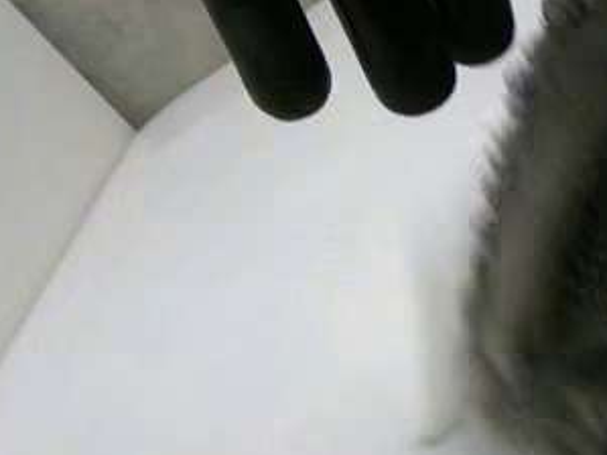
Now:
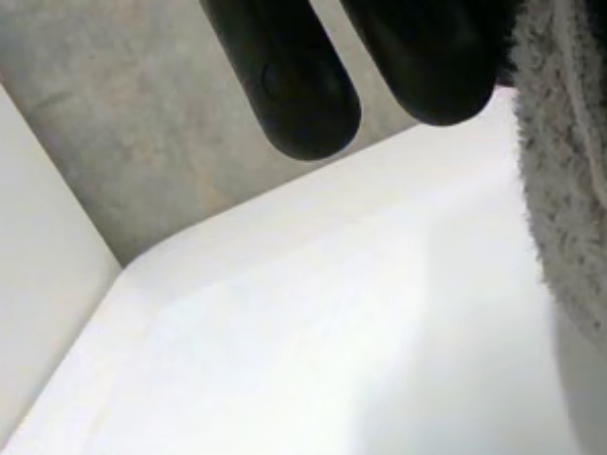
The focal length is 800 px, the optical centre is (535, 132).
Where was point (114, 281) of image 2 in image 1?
[130, 143]
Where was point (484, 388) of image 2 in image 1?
[409, 130]
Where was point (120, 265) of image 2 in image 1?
[134, 129]
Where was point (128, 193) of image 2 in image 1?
[128, 66]
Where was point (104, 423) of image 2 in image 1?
[127, 234]
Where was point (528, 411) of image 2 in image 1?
[440, 135]
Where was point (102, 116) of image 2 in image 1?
out of view
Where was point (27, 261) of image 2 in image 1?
[45, 128]
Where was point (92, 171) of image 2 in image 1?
[91, 50]
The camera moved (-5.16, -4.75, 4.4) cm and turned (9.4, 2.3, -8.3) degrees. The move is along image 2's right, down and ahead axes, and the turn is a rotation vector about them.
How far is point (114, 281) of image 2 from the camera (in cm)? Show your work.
In image 1: (130, 143)
Lens distortion: small
Without the rotation = (130, 143) rotated by (-9.4, -2.3, 8.3) degrees = (78, 214)
Shift in y = 214 - 281 = -67 px
Pixels from centre = 214 - 132 = 82 px
Depth = (focal length * move down - pixels from centre * move ahead) / shift = (800 * (-4.75) - 82 * 4.4) / (-67) = (-3800 - 360.8) / (-67) = -4160.8 / (-67) = 62.1 cm
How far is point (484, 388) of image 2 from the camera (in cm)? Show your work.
In image 1: (409, 130)
Lens distortion: small
Without the rotation = (409, 130) rotated by (-9.4, -2.3, 8.3) degrees = (366, 241)
Shift in y = 241 - 388 = -147 px
Pixels from centre = 241 - 132 = 109 px
Depth = (focal length * move down - pixels from centre * move ahead) / shift = (800 * (-4.75) - 109 * 4.4) / (-147) = (-3800 - 479.6) / (-147) = -4279.6 / (-147) = 29.1 cm
